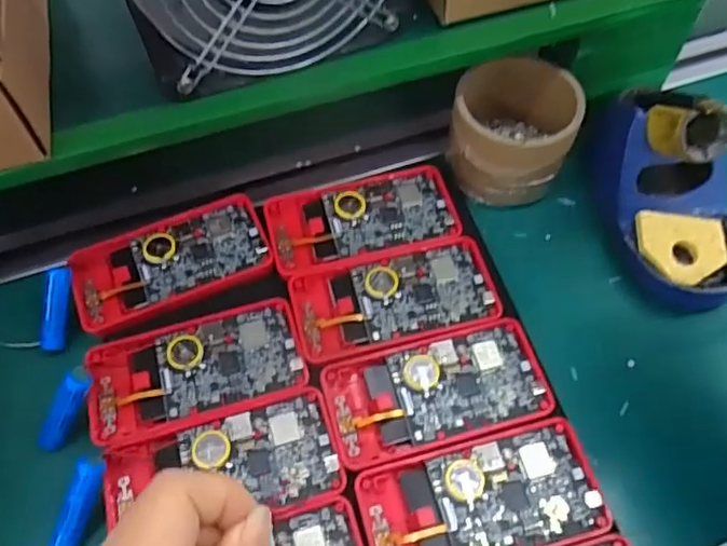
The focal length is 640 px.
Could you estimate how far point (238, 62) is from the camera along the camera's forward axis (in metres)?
0.352

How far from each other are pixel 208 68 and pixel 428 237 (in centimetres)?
17.1

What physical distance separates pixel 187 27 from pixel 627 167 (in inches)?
11.06

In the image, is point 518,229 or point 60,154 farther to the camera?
point 518,229

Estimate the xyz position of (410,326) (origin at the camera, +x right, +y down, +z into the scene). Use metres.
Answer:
(0.029, 0.032, 0.387)

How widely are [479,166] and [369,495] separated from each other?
22.2 centimetres

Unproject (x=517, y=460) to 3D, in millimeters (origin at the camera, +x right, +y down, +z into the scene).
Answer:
(83, 101, 343)

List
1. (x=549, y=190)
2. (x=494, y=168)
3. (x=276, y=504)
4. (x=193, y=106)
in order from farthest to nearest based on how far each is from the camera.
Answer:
(x=549, y=190) → (x=494, y=168) → (x=193, y=106) → (x=276, y=504)

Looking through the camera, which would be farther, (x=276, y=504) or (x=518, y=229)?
(x=518, y=229)

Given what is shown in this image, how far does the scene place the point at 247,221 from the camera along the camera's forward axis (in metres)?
0.428

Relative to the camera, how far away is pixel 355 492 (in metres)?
0.334

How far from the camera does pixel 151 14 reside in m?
0.310

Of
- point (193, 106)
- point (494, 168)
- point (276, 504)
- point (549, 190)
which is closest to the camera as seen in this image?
point (276, 504)

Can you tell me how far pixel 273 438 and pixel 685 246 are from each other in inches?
11.20

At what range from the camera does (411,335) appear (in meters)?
0.384

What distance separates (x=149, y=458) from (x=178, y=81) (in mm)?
208

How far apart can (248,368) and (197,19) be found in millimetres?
192

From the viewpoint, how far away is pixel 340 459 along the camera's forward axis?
1.127 feet

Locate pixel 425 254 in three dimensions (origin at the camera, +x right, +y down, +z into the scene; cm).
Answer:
(4.0, -1.2, 41.2)

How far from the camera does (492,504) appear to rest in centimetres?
33.2

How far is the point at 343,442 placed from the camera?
35.1cm

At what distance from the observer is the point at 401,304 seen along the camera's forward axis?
39.4 cm

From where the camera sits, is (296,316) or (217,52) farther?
(296,316)
